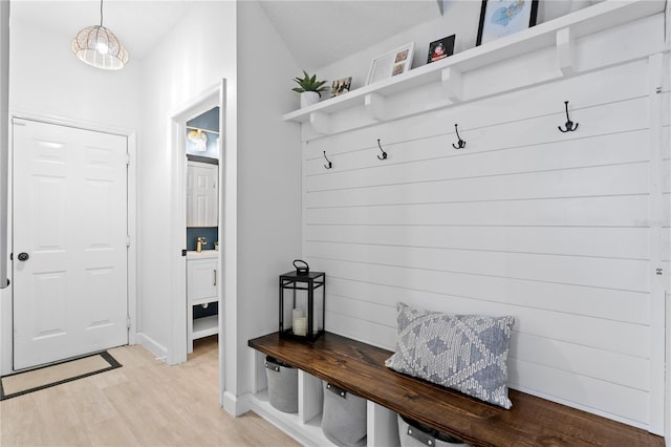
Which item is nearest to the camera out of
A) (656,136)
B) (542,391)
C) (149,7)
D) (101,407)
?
(656,136)

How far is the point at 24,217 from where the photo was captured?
2848 millimetres

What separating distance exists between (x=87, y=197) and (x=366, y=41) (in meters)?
2.78

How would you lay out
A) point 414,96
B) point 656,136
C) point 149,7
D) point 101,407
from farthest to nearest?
1. point 149,7
2. point 101,407
3. point 414,96
4. point 656,136

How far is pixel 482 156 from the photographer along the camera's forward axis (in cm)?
170

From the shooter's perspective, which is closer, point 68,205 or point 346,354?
point 346,354

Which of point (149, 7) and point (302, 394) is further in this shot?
point (149, 7)

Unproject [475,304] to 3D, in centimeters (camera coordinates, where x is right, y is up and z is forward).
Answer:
(69, -40, 172)

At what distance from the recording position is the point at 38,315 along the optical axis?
292cm

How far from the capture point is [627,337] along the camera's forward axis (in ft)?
4.34

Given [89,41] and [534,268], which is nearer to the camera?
[534,268]

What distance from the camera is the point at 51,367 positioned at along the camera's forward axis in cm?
288

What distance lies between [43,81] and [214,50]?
1.72 m

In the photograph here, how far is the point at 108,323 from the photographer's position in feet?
10.8

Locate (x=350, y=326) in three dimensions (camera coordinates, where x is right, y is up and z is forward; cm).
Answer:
(10, -67, 228)

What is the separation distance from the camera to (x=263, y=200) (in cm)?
231

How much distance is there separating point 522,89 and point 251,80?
1578 mm

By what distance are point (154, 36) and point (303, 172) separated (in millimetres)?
1898

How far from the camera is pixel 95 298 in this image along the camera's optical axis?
127 inches

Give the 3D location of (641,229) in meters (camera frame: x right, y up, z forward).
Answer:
(1.14, -0.02, 1.30)

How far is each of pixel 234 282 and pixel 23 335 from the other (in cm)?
210

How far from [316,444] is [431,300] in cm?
97

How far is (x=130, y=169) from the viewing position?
3395 mm
